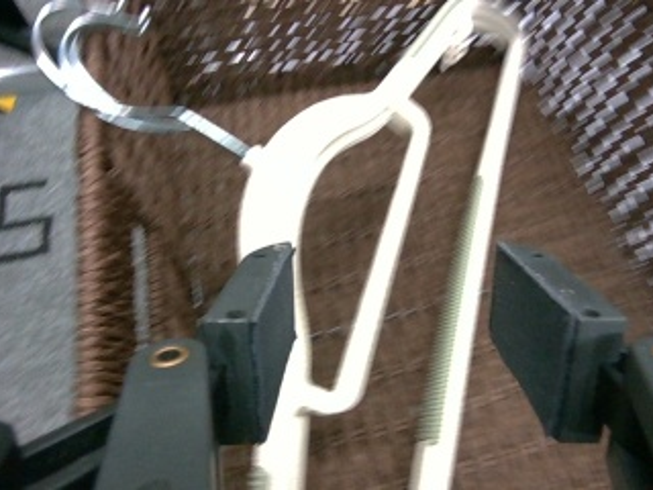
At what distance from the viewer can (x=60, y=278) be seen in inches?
36.23

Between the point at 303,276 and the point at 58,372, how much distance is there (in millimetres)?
793

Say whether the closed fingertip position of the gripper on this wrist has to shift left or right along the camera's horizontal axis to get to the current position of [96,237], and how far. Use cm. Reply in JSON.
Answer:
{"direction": "left", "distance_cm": 8.8}

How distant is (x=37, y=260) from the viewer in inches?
37.03

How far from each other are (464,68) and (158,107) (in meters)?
0.213

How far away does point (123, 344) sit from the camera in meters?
0.147

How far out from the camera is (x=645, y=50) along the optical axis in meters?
0.217

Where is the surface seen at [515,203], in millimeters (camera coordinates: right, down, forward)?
(118, -26, 269)

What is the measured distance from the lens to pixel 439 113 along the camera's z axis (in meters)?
0.301

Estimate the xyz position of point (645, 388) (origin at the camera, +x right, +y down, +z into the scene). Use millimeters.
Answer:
(44, 20, 58)

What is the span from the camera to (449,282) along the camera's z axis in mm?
250

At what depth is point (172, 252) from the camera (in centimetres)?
22.0

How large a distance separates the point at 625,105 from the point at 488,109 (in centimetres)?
8.7

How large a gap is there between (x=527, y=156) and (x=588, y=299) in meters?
0.236

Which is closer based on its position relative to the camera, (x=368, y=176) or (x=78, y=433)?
(x=78, y=433)

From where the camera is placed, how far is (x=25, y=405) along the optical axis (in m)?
0.827

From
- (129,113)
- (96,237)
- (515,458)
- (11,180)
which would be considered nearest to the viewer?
(96,237)

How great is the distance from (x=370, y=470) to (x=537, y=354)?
15.8 centimetres

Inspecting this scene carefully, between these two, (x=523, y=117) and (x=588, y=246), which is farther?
(x=523, y=117)

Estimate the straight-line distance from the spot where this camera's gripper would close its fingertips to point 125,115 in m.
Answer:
0.118

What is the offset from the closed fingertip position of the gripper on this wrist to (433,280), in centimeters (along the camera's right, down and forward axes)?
(4.4, 1.3, 13.8)

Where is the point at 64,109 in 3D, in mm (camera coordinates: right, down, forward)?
(-624, -325, 1100)

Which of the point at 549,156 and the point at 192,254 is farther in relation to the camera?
the point at 549,156

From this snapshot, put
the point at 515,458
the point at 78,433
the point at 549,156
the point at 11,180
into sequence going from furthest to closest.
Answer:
the point at 11,180 > the point at 549,156 > the point at 515,458 > the point at 78,433

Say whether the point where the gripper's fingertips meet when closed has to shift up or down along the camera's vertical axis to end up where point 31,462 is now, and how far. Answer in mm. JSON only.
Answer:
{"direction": "down", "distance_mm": 22}

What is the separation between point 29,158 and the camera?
104.6cm

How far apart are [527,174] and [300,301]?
0.167m
